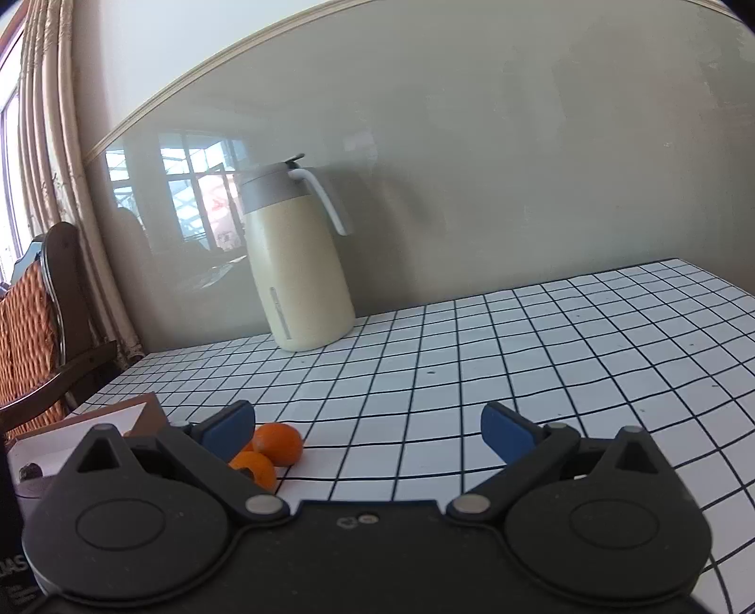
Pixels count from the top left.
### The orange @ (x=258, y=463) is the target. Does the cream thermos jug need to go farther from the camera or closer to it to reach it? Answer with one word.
closer

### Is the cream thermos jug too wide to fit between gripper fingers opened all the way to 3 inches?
yes

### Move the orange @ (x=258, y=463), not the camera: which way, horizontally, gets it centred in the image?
right

